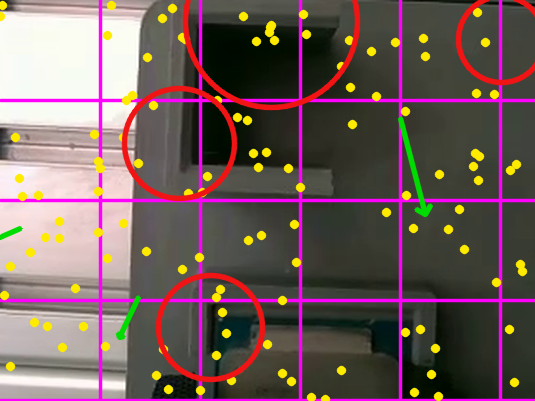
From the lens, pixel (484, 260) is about 168 mm away.
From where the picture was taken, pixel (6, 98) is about 173 mm away.
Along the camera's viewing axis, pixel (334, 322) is 160 mm out.
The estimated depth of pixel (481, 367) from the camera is 170 mm.
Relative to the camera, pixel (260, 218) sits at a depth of 168 mm.
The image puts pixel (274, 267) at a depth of 169 mm.
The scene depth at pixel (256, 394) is 156 mm.
